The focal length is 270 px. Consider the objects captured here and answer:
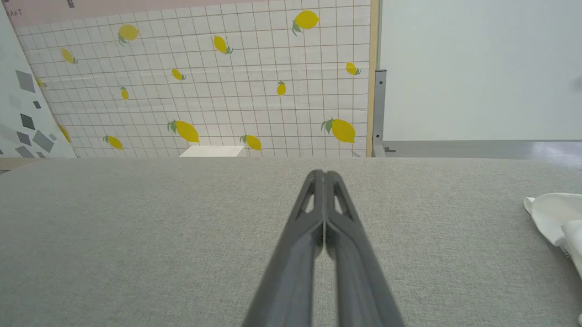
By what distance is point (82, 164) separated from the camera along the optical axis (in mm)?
537

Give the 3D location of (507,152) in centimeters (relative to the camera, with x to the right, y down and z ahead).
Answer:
(88.8, -4.4, 102.4)

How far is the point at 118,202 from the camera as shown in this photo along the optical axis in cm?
38.4

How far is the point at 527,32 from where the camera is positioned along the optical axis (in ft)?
2.646

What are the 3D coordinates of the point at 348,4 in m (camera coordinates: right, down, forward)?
(0.165, -0.452, 0.736)

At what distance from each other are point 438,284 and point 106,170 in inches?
20.65

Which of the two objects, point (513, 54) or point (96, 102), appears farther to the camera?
point (96, 102)

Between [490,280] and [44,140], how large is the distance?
1.631m

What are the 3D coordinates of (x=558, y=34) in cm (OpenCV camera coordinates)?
(89.8, -43.4, 78.7)

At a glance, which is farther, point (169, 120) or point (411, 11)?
point (169, 120)

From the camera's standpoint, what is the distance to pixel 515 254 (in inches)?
9.43

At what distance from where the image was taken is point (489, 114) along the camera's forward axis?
96.4cm

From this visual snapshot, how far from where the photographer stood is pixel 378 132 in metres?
1.062

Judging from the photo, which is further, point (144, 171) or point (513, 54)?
point (513, 54)

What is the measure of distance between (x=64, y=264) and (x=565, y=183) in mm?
614

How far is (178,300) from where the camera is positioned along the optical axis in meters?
0.237

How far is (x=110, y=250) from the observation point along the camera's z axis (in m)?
0.300

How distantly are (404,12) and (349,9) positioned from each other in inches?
10.21

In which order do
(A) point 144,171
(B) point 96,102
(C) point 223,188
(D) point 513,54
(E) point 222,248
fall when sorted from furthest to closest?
(B) point 96,102, (D) point 513,54, (A) point 144,171, (C) point 223,188, (E) point 222,248

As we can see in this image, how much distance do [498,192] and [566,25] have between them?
0.929 metres

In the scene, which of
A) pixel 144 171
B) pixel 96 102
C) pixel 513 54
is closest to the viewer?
pixel 144 171

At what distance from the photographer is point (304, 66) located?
84.9cm

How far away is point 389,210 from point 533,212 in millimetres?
154
